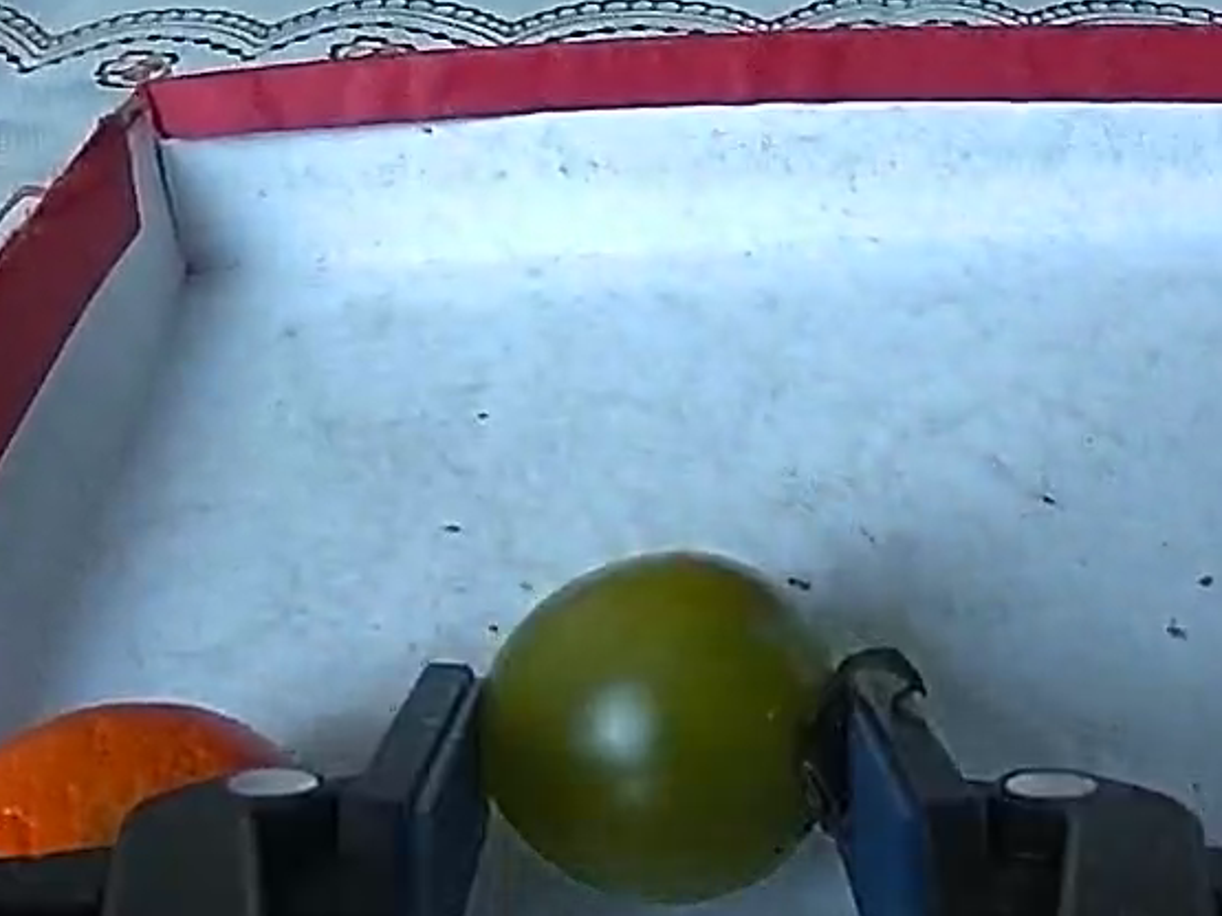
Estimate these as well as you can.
Any idea how wide the green tomato is? In m, please. A rough figure will do. Digits only.

0.03

Depth of the orange fruit seen at <58, 789> from the viewer? In m, please. A rough figure will do. Digits only.

0.14

What's the camera's distance to the green tomato? In m, please. A rough figure will do. Digits only.

0.14

